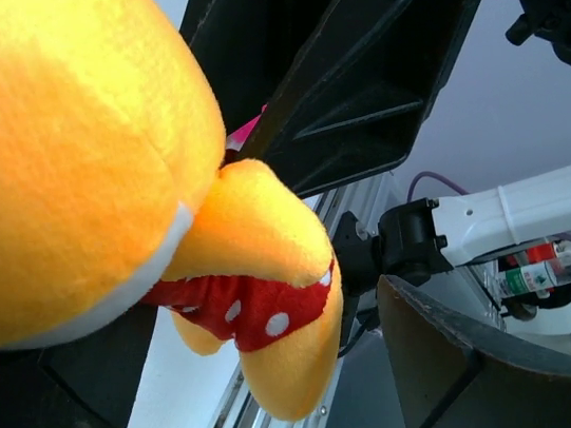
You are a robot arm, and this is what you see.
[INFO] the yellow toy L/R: Left.
